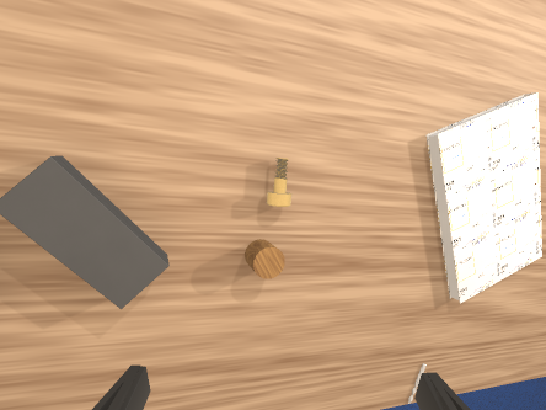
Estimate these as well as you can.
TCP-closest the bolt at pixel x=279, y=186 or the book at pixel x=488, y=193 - the bolt
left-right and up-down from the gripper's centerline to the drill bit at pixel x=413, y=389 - right 186 mm and down 288 mm
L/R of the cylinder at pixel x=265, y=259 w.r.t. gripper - left
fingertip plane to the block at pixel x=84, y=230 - 140 mm
